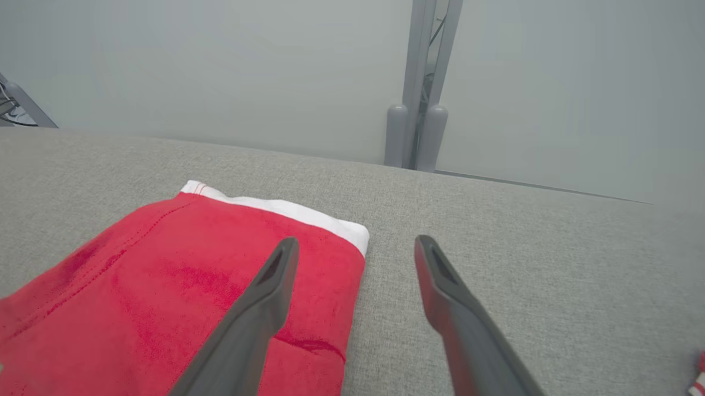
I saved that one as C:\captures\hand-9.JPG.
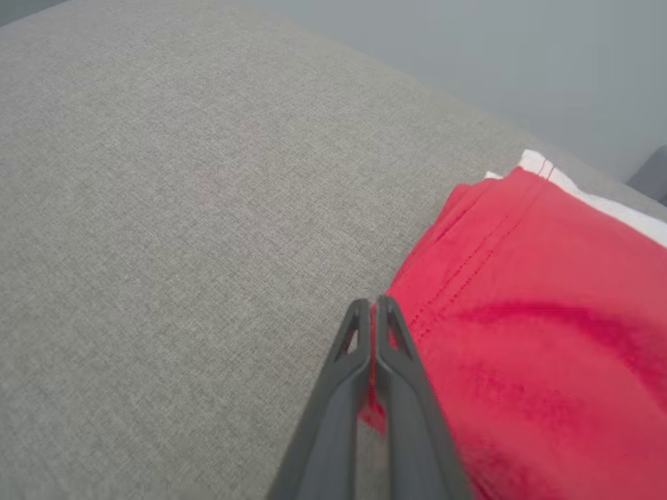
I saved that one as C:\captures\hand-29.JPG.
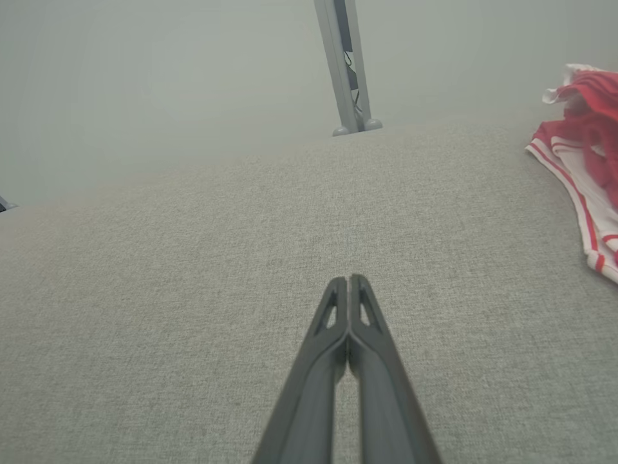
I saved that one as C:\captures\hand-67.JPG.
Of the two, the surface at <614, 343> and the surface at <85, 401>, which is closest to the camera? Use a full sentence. For the surface at <614, 343> versus the surface at <85, 401>, closer to the camera is the surface at <614, 343>.
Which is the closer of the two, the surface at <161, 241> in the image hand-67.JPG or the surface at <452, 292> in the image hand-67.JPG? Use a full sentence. In the depth comparison of the surface at <161, 241> in the image hand-67.JPG and the surface at <452, 292> in the image hand-67.JPG, the closer one is the surface at <452, 292> in the image hand-67.JPG.
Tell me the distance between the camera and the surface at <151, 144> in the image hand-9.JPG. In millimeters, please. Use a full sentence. The surface at <151, 144> in the image hand-9.JPG lies at roughly 316 mm from the camera.
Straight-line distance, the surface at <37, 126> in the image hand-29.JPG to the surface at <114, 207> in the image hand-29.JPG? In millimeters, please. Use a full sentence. From the surface at <37, 126> in the image hand-29.JPG to the surface at <114, 207> in the image hand-29.JPG it is 122 mm.
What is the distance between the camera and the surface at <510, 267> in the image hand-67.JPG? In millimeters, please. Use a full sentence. By my estimate, the surface at <510, 267> in the image hand-67.JPG is 171 mm from the camera.
